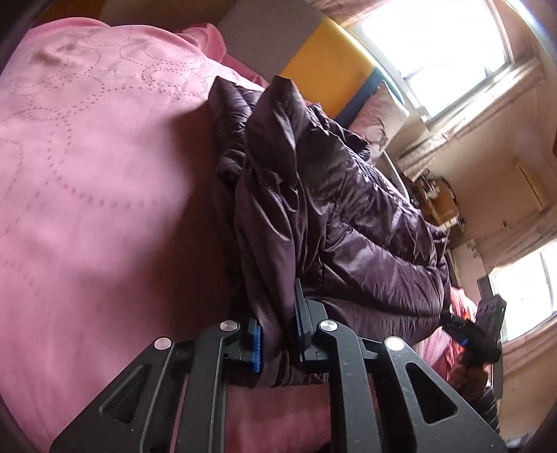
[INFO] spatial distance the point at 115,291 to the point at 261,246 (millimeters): 87
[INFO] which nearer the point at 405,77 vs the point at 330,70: point at 330,70
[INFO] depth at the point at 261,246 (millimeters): 101
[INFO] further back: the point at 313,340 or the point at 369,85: point at 369,85
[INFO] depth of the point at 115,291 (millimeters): 91
